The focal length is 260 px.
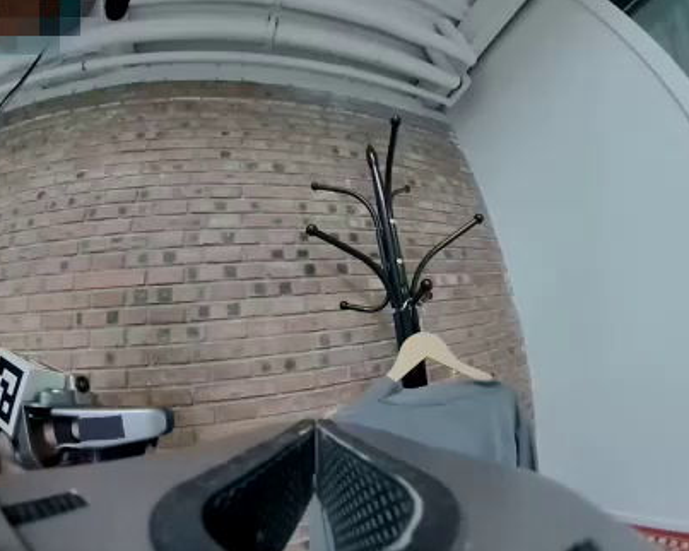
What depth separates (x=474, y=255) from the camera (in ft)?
4.06

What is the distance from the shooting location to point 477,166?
1482mm

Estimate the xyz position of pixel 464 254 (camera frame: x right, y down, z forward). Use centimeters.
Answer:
(57.7, -10.6, 121.2)

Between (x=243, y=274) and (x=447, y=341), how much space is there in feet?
2.68

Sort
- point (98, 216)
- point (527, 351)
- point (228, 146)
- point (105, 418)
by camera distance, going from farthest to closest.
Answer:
point (527, 351) > point (228, 146) > point (98, 216) > point (105, 418)

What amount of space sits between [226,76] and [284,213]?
90.9cm

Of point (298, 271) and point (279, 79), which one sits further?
point (279, 79)

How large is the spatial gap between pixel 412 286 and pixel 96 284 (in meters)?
0.92

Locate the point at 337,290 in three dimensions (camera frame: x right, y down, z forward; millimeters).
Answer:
(-23, 50, 894)

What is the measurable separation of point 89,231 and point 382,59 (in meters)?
1.47

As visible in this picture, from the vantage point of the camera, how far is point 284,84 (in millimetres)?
1192

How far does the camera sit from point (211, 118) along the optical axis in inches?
37.59

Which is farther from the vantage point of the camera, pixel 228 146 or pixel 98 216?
pixel 228 146

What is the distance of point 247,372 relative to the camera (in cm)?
69.9

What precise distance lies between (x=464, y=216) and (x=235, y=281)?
1160mm

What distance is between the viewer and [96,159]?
70.8cm

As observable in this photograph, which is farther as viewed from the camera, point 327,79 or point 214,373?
point 327,79

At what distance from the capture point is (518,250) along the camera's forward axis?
1263 mm

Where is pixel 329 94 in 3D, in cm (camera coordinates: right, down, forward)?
(-6.2, -99.2, 127.7)

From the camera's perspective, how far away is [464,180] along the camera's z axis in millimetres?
1435

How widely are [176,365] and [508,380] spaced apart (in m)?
1.37

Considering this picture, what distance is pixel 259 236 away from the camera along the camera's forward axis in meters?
0.85

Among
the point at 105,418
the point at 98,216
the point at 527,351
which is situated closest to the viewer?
the point at 105,418
